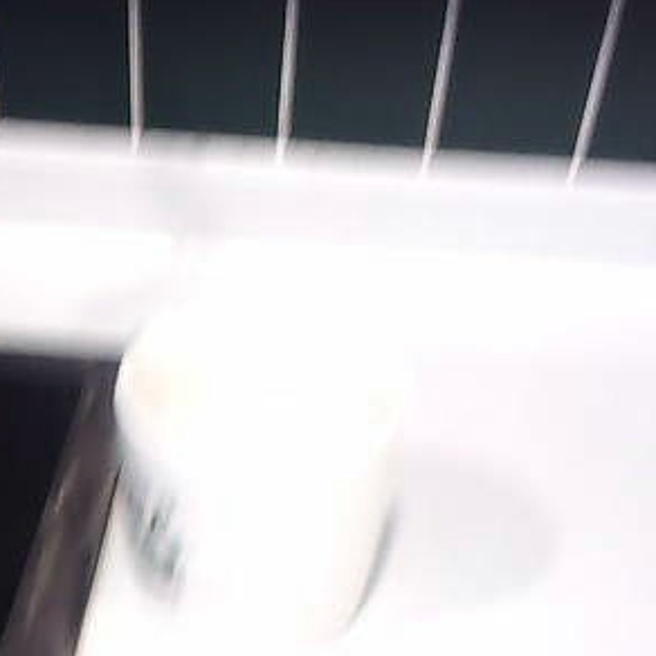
**Question:** Could you tell me the width of the white ceramic mug located at column 248, row 405?
**Answer:** 80 mm

